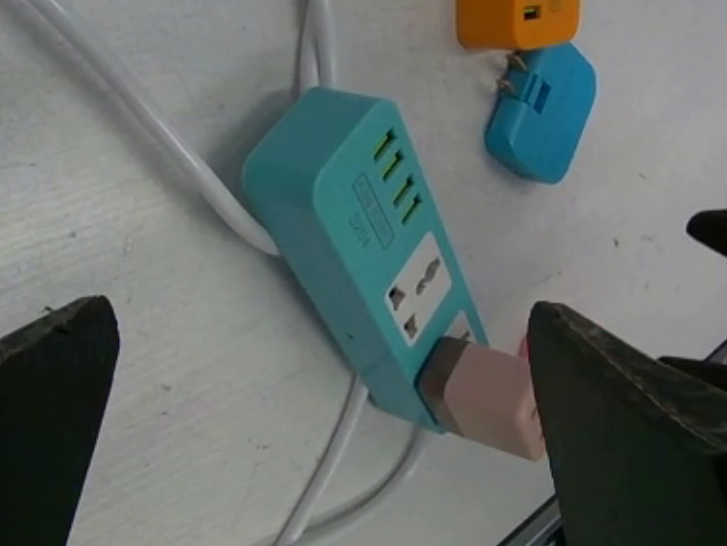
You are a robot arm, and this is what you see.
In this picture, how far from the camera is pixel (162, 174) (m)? Estimated at 0.247 m.
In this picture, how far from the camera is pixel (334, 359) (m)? Estimated at 0.325 m.
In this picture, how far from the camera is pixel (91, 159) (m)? Estimated at 0.228 m.
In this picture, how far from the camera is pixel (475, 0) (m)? Estimated at 0.313 m.
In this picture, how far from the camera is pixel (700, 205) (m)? Estimated at 0.553 m.
